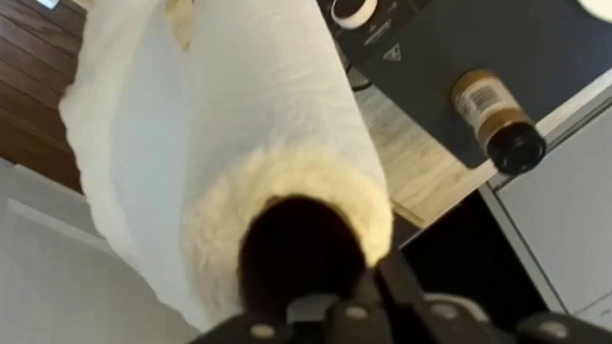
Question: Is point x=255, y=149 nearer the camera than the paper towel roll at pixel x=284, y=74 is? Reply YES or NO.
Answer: YES

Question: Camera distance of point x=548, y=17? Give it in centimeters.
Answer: 61.9

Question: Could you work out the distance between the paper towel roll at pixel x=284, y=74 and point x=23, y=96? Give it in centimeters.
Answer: 182.2

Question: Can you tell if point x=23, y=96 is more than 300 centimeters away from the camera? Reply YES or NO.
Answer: NO

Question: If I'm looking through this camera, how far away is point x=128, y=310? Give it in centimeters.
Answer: 194.2

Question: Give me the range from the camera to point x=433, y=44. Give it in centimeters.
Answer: 61.2

